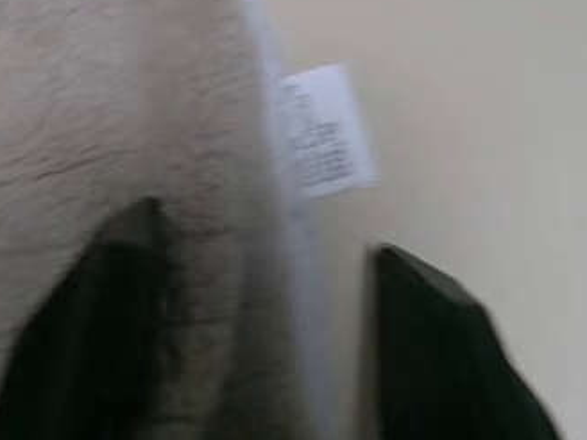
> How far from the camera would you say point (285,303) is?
About 15.1 centimetres from the camera.
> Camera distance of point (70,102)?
It's roughly 15.7 centimetres from the lens.
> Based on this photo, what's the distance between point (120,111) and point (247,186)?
3.4 centimetres
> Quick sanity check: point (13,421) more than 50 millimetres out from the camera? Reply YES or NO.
YES
